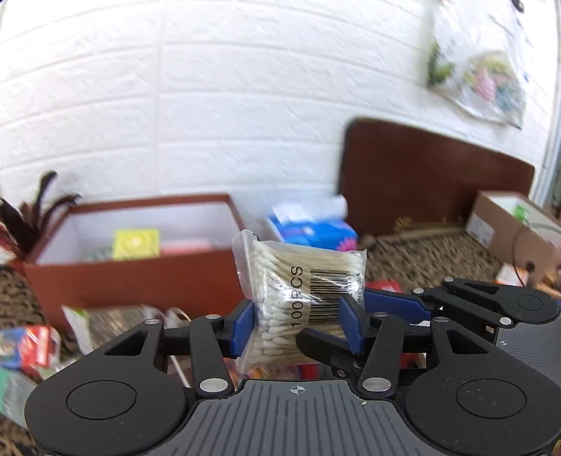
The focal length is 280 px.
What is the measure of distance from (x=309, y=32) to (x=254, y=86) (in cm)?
13.2

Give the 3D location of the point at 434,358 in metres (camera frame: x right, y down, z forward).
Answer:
(0.046, 0.039, 0.067)

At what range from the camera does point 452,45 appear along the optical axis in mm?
379

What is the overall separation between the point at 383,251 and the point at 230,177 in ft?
1.025

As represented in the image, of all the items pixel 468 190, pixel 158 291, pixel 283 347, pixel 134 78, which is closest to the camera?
pixel 283 347

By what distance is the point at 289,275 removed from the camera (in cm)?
14.9

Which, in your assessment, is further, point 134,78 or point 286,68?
point 286,68

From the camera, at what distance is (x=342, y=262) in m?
0.161

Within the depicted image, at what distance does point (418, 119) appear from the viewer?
1.631 feet

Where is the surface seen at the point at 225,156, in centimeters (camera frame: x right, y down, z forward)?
(-8.7, -11.4, 42.5)

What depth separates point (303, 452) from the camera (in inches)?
1.53

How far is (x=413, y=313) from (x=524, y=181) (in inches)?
38.61

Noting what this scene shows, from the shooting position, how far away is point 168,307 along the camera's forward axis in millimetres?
290

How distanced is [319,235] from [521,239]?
18.90 inches

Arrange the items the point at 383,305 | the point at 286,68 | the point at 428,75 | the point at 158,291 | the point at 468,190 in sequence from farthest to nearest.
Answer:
the point at 468,190
the point at 428,75
the point at 286,68
the point at 158,291
the point at 383,305

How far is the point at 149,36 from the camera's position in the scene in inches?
11.63

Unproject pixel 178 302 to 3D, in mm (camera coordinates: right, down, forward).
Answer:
(-116, 84, 292)

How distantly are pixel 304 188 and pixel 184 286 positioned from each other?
0.290 m

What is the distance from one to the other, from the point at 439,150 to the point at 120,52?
63.5 cm

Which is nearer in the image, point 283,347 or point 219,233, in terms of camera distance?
point 283,347

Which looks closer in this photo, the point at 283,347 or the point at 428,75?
the point at 283,347

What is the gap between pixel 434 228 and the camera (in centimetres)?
61.3

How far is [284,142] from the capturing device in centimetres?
44.4
